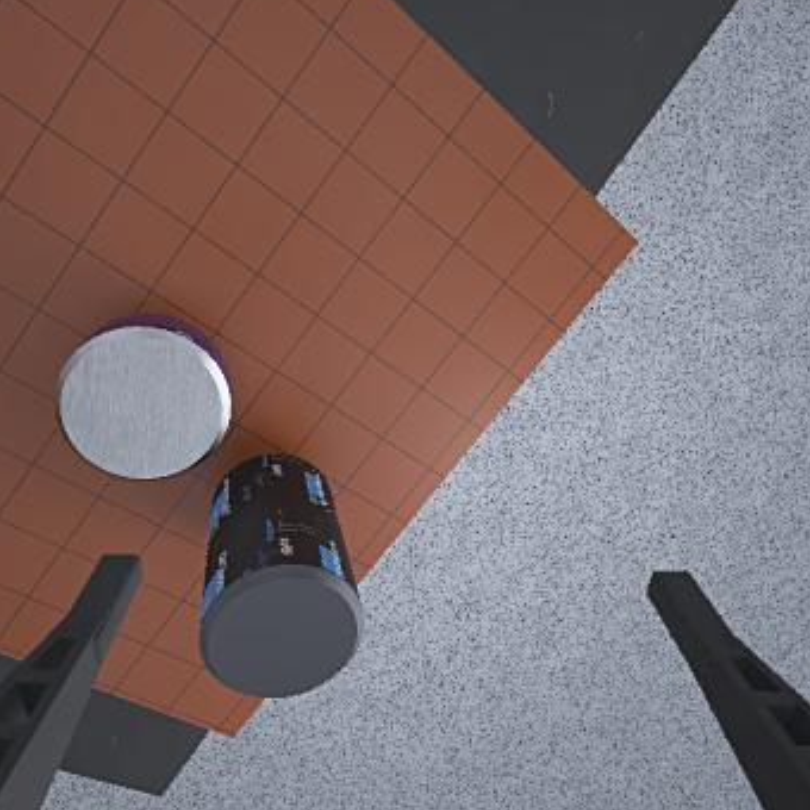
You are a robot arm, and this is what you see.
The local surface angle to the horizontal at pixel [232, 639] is 0 deg.
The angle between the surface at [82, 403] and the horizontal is 0 deg.
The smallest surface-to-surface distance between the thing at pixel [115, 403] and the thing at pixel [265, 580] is 2.5 centimeters.
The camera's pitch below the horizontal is 62 deg.
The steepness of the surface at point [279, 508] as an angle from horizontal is 90 deg.
